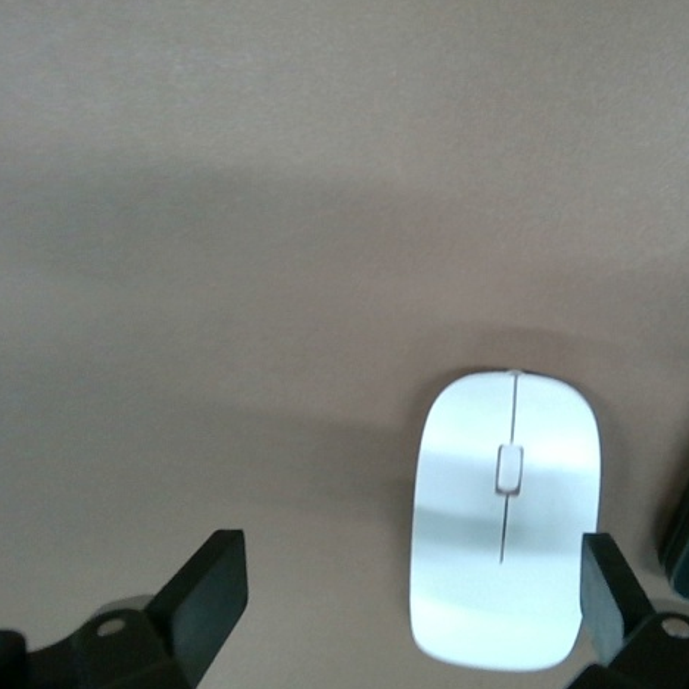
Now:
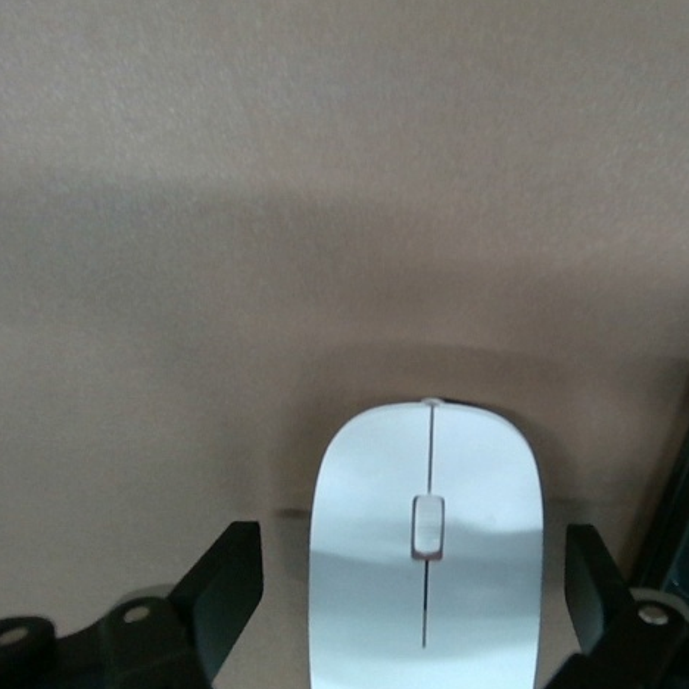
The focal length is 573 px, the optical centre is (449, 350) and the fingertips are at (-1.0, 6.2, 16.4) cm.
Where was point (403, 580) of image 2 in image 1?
[487, 510]
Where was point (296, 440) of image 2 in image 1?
[406, 399]
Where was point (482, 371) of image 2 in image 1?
[555, 350]
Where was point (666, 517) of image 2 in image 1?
out of view
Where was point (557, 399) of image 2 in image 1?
[616, 376]
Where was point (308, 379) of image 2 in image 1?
[417, 350]
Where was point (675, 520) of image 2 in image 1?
out of view
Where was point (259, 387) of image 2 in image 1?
[378, 355]
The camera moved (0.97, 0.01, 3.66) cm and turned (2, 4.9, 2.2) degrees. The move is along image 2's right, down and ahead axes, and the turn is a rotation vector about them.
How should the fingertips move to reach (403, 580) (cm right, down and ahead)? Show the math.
Match in image 1: (487, 510)
Lens distortion: small
Without the rotation = (487, 510) rotated by (-2, -4.9, -2.2) degrees = (445, 531)
Disparity in y = 531 - 580 = -49 px
Pixels from centre = 531 - 350 = 181 px
Depth = (focal length × move down - pixels from centre × move ahead) / disparity = (573 × 0.01 - 181 × 3.66) / (-49) = (5.73 - 662.46) / (-49) = -656.73 / (-49) = 13.4 cm
Right of the camera = (x - centre x) × depth / focal length = (403 - 449) × 13.4 / 573 = -1.1 cm
Down from the camera = (y - centre y) × depth / focal length = (580 - 350) × 13.4 / 573 = 5.4 cm
From the fingertips = (right, down, depth) - fingertips = (-1.1, 5.4, 13.4) - (-1.0, 6.2, 16.4) = (-0.1, -0.8, -3.0) cm
Between the fingers? maybe
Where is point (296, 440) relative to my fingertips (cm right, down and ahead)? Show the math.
Match in image 1: (406, 399)
Lens distortion: small
Without the rotation = (406, 399) rotated by (-2, -4.9, -2.2) degrees = (358, 422)
Disparity in x = 358 - 296 = 62 px
Pixels from centre = 358 - 449 = -91 px
Depth = (focal length × move right - pixels from centre × move ahead) / disparity = (573 × 0.97 - (-91) × 3.66) / 62 = (555.81 - (-333.06)) / 62 = 888.87 / 62 = 14.3 cm
Right of the camera = (x - centre x) × depth / focal length = (296 - 449) × 14.3 / 573 = -3.8 cm
Down from the camera = (y - centre y) × depth / focal length = (440 - 350) × 14.3 / 573 = 2.2 cm
From the fingertips = (right, down, depth) - fingertips = (-3.8, 2.2, 14.3) - (-1.0, 6.2, 16.4) = (-2.8, -4.0, -2.1) cm
Between the fingers? no
